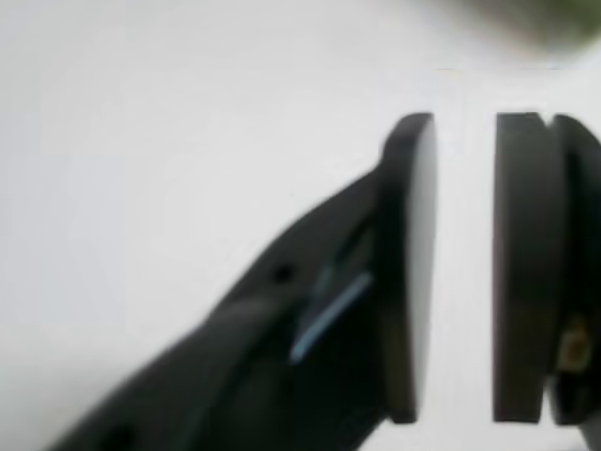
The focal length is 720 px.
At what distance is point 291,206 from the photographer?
206 millimetres

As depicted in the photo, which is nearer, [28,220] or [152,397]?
[152,397]

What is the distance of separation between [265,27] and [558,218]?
0.16 m

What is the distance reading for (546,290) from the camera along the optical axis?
8.7 cm

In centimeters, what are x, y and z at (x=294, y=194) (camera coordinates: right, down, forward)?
(-0.1, -0.9, 20.7)

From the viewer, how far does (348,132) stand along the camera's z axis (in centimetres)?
21.1

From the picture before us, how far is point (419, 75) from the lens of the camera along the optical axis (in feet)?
0.70

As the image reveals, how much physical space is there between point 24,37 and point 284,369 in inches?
7.79

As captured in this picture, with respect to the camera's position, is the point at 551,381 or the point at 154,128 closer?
the point at 551,381

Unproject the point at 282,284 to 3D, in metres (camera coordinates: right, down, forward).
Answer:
(-0.002, 0.007, 0.087)

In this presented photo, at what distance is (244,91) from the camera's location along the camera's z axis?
0.727ft

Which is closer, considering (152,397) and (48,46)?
(152,397)

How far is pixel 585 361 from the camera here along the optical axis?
9.0cm

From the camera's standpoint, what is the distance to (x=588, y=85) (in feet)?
0.67

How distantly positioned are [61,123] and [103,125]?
12 millimetres

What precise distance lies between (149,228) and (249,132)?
0.126ft

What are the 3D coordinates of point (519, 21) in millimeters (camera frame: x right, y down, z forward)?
(67, -63, 213)

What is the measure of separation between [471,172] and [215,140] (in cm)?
7.4

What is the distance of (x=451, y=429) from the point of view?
18.2 cm

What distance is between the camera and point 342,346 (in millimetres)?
87
